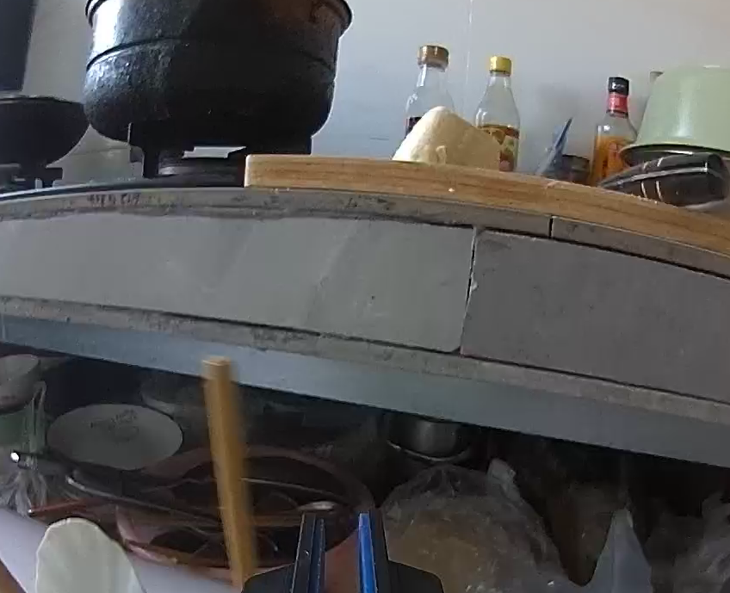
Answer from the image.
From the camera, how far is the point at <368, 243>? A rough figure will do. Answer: 24 cm
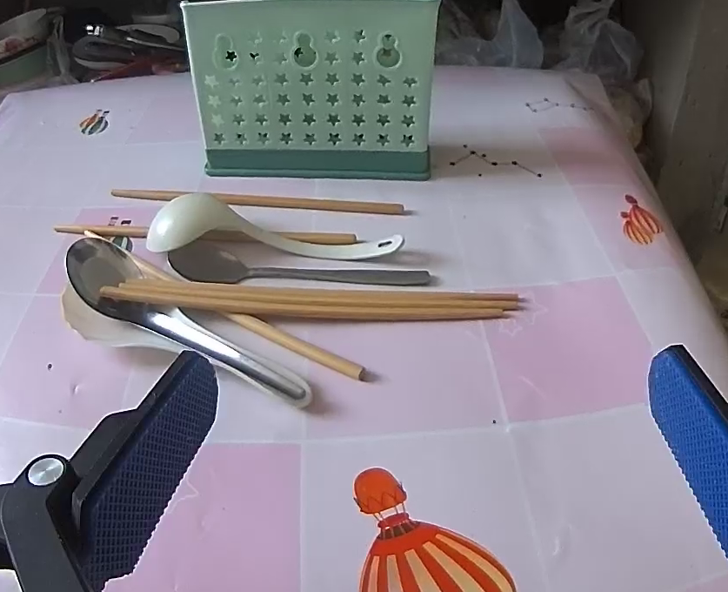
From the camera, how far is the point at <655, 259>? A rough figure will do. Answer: 32 cm
